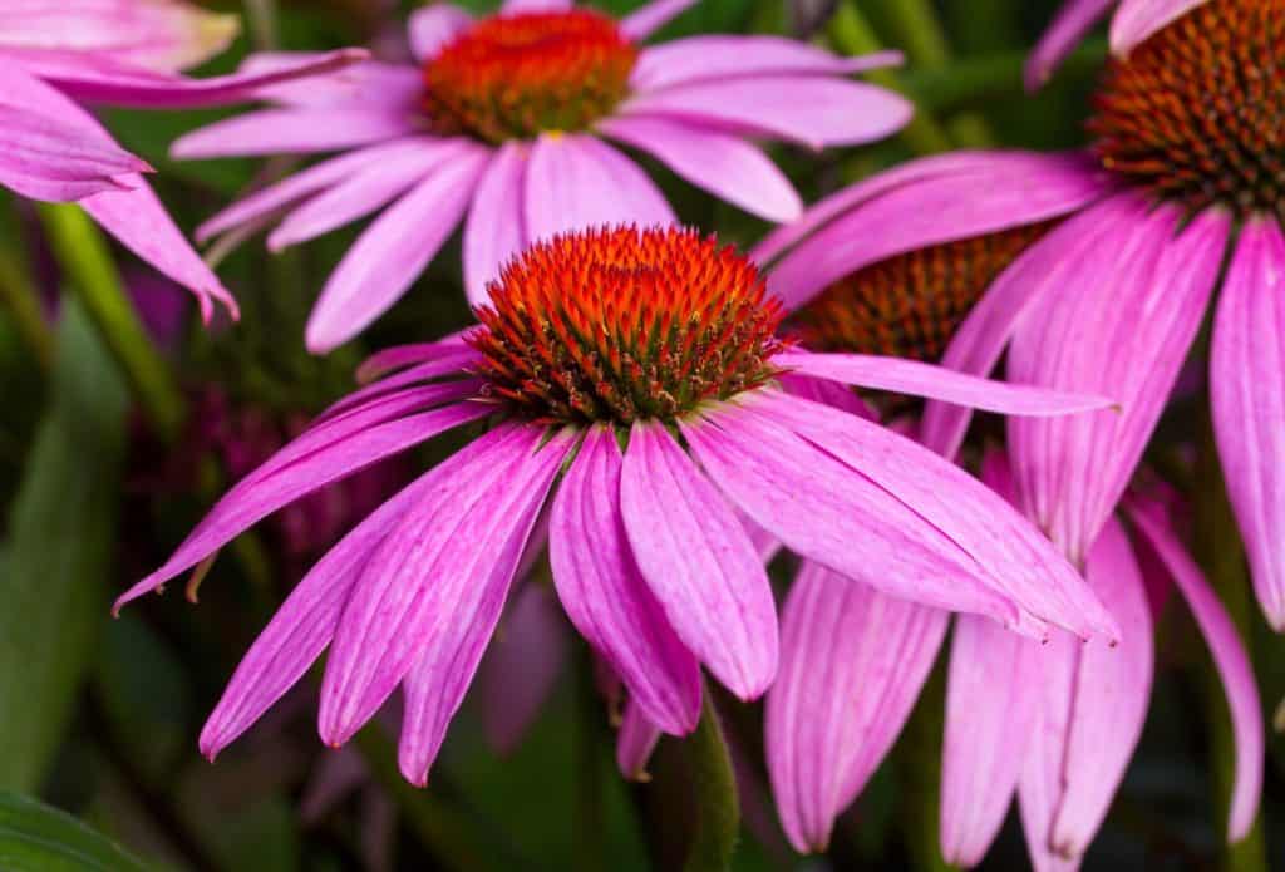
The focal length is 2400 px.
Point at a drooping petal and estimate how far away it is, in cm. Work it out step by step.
Location: (1112, 356)
Opposite edges: (1045, 531), (1168, 207)
Span in the image = √((1168 - 1045)² + (531 - 207)²) = 347 px
True span ≈ 3.7 cm
Depth = focal length · true span / span in the image = 2400 · 3.7 / 347 = 25.6 cm
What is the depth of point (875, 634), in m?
0.260
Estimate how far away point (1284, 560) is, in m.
0.237
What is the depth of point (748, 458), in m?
0.226
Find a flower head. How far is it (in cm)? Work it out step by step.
Location: (620, 497)
Opposite edges: (118, 605), (1098, 404)
Span in the image = √((1098 - 118)² + (605 - 404)²) = 1000 px
True span ≈ 9.4 cm
Depth = focal length · true span / span in the image = 2400 · 9.4 / 1000 = 22.6 cm
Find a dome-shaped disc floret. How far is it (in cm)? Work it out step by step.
Location: (626, 328)
Opposite edges: (469, 340), (781, 313)
Span in the image = √((781 - 469)² + (340 - 313)²) = 313 px
True span ≈ 3.2 cm
Depth = focal length · true span / span in the image = 2400 · 3.2 / 313 = 24.5 cm
